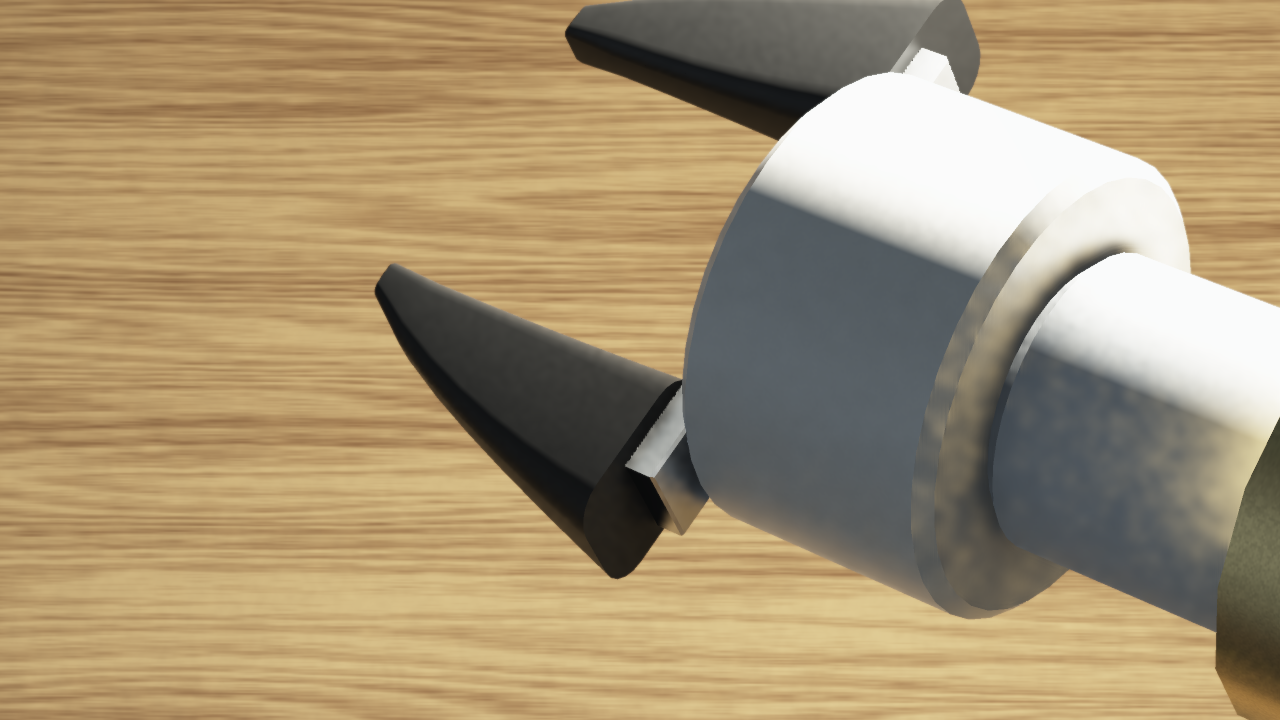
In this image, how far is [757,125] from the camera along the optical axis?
0.747 metres

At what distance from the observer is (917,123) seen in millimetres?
689

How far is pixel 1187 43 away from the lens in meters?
1.259

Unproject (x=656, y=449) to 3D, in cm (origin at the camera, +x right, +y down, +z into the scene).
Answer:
(0.3, 1.4, 70.1)

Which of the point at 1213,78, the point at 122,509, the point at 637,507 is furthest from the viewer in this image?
the point at 1213,78

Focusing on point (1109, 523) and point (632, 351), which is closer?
point (1109, 523)

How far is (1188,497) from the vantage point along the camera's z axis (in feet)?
2.148

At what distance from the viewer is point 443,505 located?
3.831 feet

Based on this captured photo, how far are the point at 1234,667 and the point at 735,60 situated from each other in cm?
15.4

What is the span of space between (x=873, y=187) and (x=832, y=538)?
0.187ft

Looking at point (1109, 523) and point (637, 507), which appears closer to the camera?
point (1109, 523)

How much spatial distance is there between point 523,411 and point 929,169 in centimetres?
8.3

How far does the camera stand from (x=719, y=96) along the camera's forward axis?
2.449 feet

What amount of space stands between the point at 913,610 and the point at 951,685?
0.083 ft

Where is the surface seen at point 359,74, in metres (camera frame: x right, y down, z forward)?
(-0.082, -0.083, 1.259)

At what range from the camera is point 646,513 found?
0.712m

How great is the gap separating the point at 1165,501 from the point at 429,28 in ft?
2.095

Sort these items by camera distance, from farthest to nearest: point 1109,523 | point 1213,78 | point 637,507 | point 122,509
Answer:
point 1213,78 > point 122,509 > point 637,507 > point 1109,523

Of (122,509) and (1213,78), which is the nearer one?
(122,509)

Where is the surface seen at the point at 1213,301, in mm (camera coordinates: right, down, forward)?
(89, -9, 672)

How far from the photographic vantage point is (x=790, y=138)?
2.263ft

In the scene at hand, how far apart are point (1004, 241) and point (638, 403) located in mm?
73

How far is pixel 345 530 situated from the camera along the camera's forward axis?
116.3 centimetres
